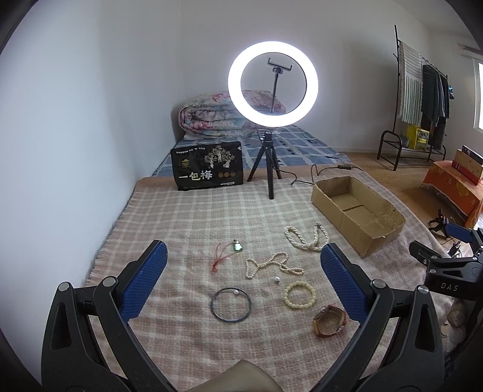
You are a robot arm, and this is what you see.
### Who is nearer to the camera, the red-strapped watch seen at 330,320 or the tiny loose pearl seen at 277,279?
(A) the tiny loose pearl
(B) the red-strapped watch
B

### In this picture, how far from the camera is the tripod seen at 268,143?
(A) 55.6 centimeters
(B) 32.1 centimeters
A

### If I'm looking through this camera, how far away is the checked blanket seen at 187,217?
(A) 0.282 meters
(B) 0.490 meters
B

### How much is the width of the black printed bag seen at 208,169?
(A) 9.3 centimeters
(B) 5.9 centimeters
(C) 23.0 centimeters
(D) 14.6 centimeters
D

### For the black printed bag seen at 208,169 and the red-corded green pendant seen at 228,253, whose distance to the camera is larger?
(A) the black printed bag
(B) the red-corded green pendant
A

